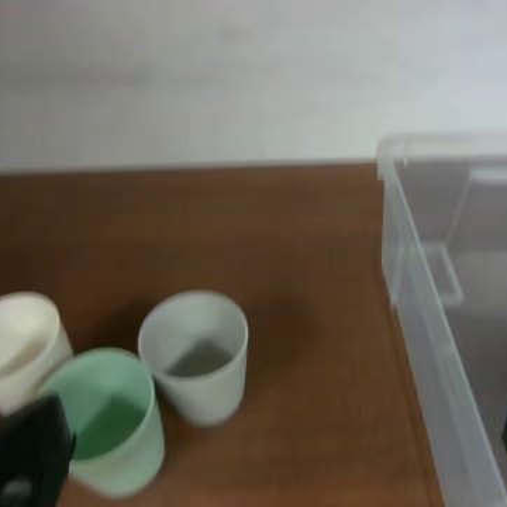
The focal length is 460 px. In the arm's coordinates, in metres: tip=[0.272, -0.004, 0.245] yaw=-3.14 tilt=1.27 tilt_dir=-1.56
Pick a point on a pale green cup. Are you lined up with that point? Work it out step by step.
Pale green cup: at (102, 385)
Where the gripper would land if lowered straight down: below the image
Error right in the image ≈ -0.141 m
Error up in the image ≈ 0.127 m
Image right, in the arm's axes = (cos(yaw), sin(yaw)) = (cos(-3.14), sin(-3.14)) = (-1.000, -0.002)
Image up, in the arm's axes = (-sin(yaw), cos(yaw)) = (0.002, -1.000)
Move = error right × image right + error up × image up = -0.141 × (-1.000, -0.002) + 0.127 × (0.002, -1.000) = (0.141, -0.127) m
Goal = tip + move = (0.272, -0.004) + (0.141, -0.127) = (0.413, -0.131) m
Distance to move = √(0.141² + (-0.127)²) = 0.190 m
Lined up (within 0.02 m)? 0.190 ≥ 0.02, so no
